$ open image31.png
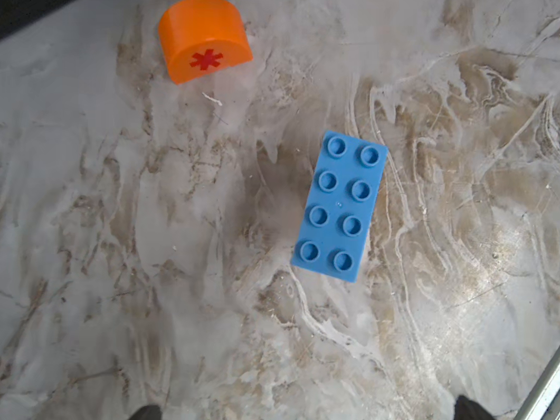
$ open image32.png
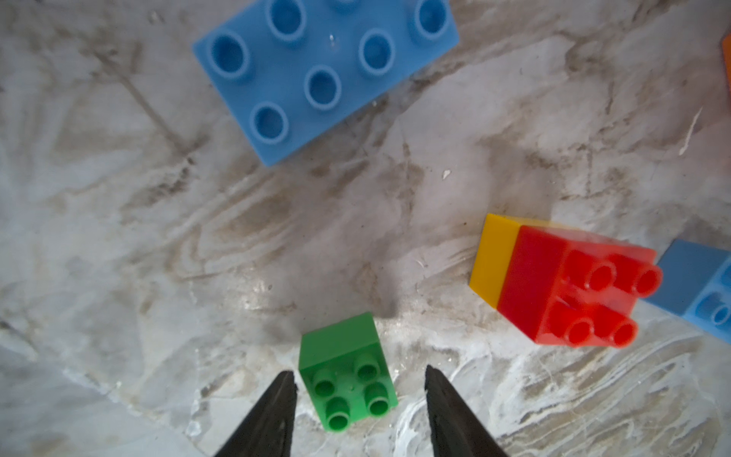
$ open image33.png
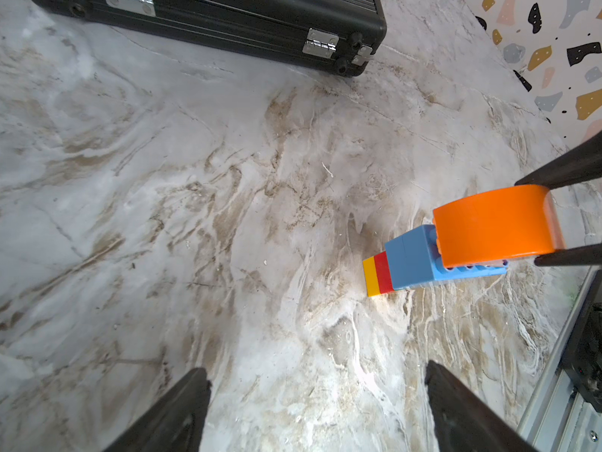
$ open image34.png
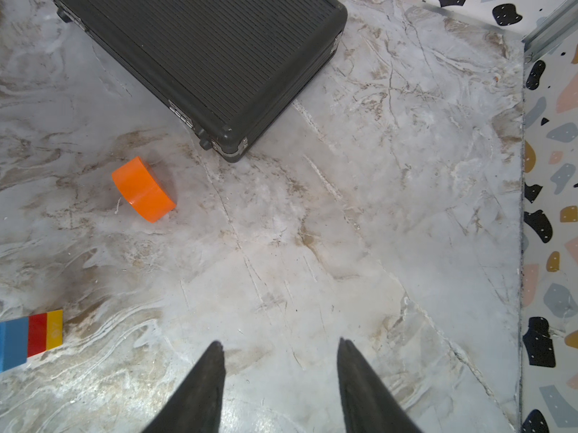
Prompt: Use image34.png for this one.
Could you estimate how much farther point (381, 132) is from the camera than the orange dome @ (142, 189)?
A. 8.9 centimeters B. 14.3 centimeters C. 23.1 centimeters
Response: A

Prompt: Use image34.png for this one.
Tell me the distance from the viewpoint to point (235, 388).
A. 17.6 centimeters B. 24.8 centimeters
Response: B

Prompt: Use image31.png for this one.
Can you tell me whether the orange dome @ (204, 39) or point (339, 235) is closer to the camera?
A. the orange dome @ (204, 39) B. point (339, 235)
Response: B

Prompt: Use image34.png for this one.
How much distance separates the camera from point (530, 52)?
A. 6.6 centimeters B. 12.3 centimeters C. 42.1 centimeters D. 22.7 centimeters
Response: C

